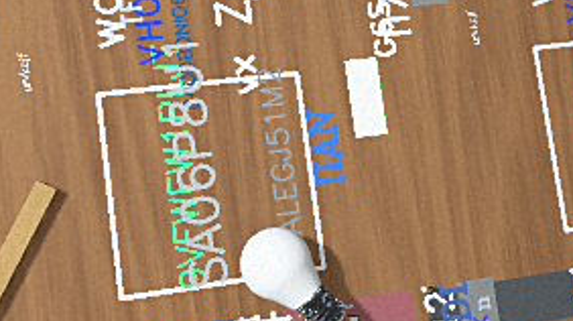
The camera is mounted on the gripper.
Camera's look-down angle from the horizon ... 82 deg
